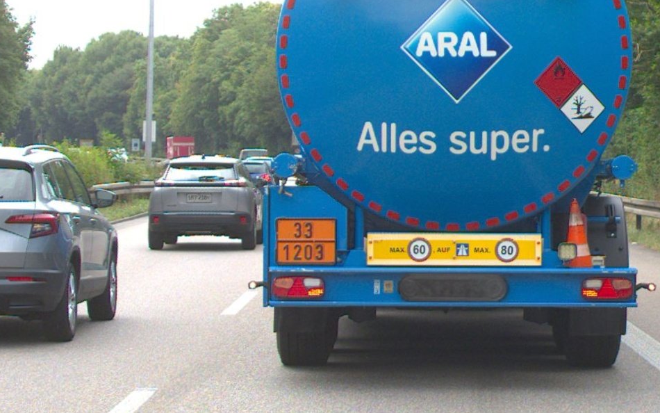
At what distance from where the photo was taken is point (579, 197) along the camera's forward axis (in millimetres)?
15131

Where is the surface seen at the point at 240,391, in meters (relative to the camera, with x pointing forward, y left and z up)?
(15.37, 0.57, -1.18)

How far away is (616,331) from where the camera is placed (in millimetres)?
15896

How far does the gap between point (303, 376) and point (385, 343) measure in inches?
125

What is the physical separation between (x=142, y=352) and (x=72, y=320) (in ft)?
2.12

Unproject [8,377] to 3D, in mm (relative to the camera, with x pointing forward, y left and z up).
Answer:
(16319, 2181, -1154)

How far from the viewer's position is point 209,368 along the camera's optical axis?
56.4 feet

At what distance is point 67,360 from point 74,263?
4.42 feet

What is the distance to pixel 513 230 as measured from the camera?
15068 millimetres

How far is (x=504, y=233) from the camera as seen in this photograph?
15148 millimetres

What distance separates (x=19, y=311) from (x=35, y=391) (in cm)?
279

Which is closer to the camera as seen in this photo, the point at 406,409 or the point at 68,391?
the point at 406,409

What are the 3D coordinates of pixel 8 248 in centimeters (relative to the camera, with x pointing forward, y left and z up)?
(1801, 241, -31)

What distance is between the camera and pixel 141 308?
79.4ft

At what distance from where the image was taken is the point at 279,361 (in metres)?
17.7

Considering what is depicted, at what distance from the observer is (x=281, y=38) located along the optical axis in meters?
15.1

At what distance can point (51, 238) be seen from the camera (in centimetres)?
1818

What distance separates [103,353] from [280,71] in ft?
13.9

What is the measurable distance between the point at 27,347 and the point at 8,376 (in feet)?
8.04

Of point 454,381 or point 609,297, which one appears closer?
point 609,297
